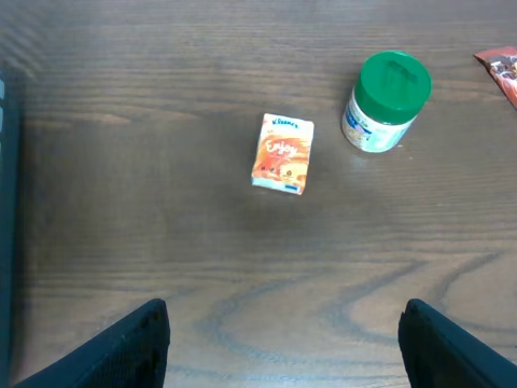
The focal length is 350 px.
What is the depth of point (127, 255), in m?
0.32
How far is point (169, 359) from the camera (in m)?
0.29
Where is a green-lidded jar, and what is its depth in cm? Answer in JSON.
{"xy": [391, 92], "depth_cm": 30.9}
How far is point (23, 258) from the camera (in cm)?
31.8
